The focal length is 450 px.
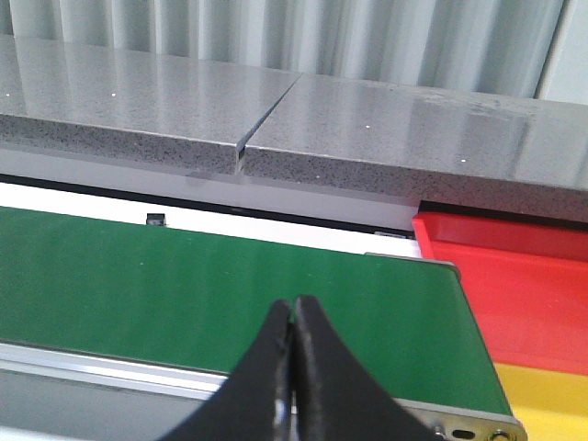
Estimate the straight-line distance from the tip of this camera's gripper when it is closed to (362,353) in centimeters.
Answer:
17.1

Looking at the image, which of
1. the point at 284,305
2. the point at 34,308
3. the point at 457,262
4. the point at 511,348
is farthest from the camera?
the point at 457,262

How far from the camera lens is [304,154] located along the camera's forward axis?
20.56 inches

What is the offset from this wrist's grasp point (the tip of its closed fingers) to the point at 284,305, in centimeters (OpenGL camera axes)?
(-0.5, 0.9, 1.0)

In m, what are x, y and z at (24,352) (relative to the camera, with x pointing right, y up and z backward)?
(-0.150, -0.080, -0.257)

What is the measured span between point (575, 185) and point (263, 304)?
1.302ft

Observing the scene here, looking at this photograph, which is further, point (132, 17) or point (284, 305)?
point (132, 17)

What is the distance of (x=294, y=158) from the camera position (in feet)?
1.724

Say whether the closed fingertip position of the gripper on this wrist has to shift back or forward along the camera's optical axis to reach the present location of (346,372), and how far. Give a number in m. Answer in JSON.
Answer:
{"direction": "back", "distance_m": 0.038}

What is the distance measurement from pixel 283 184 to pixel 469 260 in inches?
9.15

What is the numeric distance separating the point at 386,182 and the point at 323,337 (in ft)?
1.465

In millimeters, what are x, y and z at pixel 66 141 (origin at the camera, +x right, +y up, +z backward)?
(-273, 84, -555)

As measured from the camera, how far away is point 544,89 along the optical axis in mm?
965

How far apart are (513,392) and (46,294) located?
1.087ft

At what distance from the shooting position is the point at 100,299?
11.64 inches

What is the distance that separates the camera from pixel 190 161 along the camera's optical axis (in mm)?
542

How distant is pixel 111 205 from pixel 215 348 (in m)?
0.363

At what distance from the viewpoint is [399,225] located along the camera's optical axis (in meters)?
0.561

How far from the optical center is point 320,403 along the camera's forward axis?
6.9 cm

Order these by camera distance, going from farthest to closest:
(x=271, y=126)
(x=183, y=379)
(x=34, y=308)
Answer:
(x=271, y=126) → (x=34, y=308) → (x=183, y=379)

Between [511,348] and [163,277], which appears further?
[511,348]

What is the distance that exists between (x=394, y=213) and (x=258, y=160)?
0.178 metres

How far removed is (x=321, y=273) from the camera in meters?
0.347

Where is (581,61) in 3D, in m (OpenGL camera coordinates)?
(0.593, 0.304, -0.933)

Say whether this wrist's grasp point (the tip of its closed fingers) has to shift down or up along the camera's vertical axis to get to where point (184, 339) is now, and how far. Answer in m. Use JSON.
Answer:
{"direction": "down", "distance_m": 0.045}

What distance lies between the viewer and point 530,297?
0.462m

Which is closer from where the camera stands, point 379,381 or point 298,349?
point 298,349
